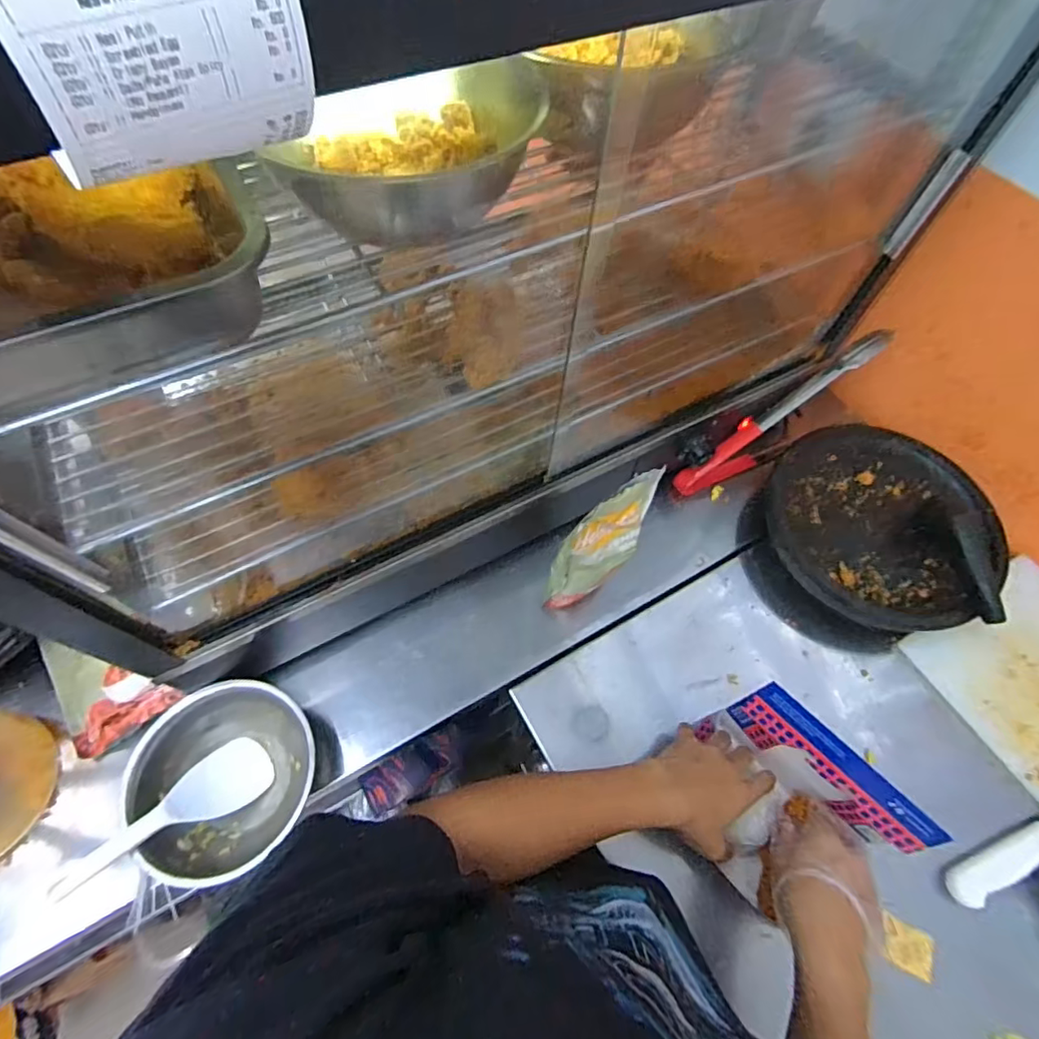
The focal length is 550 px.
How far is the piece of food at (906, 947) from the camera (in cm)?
52.6
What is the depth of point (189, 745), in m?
0.54
